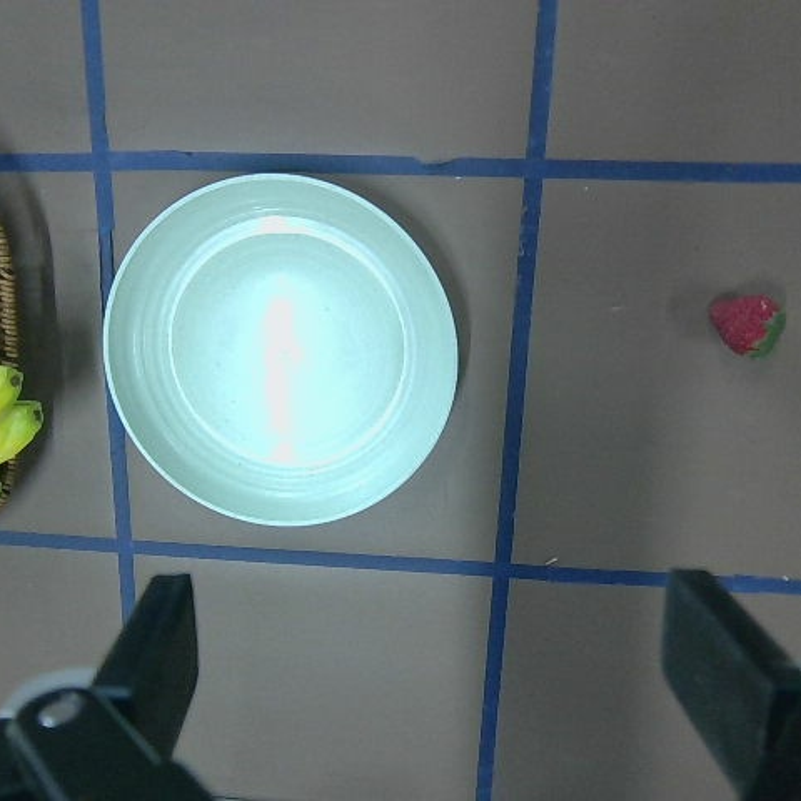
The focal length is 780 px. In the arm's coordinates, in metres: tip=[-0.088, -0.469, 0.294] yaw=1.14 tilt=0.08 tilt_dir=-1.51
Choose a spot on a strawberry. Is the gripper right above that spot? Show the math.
Strawberry: pixel (750, 321)
Going straight down, the gripper lands at: (441, 346)
Offset right in the picture ≈ 0.158 m
Offset up in the picture ≈ 0.014 m
Picture right, in the arm's axes = (cos(yaw), sin(yaw)) = (cos(1.14), sin(1.14)) = (0.418, 0.909)
Picture up, in the arm's axes = (-sin(yaw), cos(yaw)) = (-0.909, 0.418)
Move = offset right × picture right + offset up × picture up = 0.158 × (0.418, 0.909) + 0.014 × (-0.909, 0.418) = (0.053, 0.149) m
Target = tip + move = (-0.088, -0.469) + (0.053, 0.149) = (-0.035, -0.320) m
Distance to move = √(0.053² + 0.149²) = 0.158 m
Lined up (within 0.02 m)? 0.158 ≥ 0.02, so no
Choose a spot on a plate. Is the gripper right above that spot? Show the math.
Plate: pixel (282, 349)
Going straight down, the gripper lands at: (441, 346)
Offset right in the picture ≈ -0.091 m
Offset up in the picture ≈ -0.004 m
Picture right, in the arm's axes = (cos(yaw), sin(yaw)) = (cos(1.14), sin(1.14)) = (0.418, 0.909)
Picture up, in the arm's axes = (-sin(yaw), cos(yaw)) = (-0.909, 0.418)
Move = offset right × picture right + offset up × picture up = -0.091 × (0.418, 0.909) + (-0.004) × (-0.909, 0.418) = (-0.034, -0.084) m
Target = tip + move = (-0.088, -0.469) + (-0.034, -0.084) = (-0.122, -0.553) m
Distance to move = √((-0.034)² + (-0.084)²) = 0.091 m
Lined up (within 0.02 m)? 0.091 ≥ 0.02, so no
